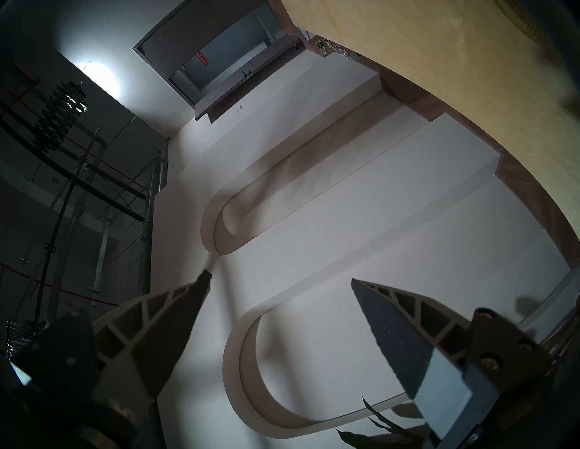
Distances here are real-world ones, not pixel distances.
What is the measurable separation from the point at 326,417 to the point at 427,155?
1713mm

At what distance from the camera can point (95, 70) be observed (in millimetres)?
2720

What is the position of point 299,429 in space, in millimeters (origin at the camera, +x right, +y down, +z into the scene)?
(85, 1200, 1093)

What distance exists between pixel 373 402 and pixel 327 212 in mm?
1163

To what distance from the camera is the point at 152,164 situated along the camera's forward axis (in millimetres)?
3797

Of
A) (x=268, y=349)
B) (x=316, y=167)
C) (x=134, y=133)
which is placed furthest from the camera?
(x=134, y=133)

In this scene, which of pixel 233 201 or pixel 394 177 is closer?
pixel 394 177

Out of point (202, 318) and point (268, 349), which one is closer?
point (268, 349)

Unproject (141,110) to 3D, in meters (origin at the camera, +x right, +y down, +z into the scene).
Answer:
(-2.622, -2.042, 3.616)

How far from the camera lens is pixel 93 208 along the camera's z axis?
12.961 feet

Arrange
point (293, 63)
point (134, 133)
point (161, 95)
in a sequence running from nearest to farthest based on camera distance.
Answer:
1. point (293, 63)
2. point (161, 95)
3. point (134, 133)

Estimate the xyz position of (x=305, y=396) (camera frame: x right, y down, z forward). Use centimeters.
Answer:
(13.0, 107.1, 123.3)

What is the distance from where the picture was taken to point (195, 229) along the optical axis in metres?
2.17

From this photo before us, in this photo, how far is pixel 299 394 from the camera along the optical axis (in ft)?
4.13

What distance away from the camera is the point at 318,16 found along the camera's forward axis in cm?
50.8

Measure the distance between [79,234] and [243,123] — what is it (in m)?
3.73

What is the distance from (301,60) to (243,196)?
2.27 metres

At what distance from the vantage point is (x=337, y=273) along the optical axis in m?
1.47

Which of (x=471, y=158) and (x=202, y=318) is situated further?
(x=202, y=318)

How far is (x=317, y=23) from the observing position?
548 millimetres

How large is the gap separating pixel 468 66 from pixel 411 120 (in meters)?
1.78

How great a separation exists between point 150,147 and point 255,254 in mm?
4889

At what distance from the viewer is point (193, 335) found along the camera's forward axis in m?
1.61
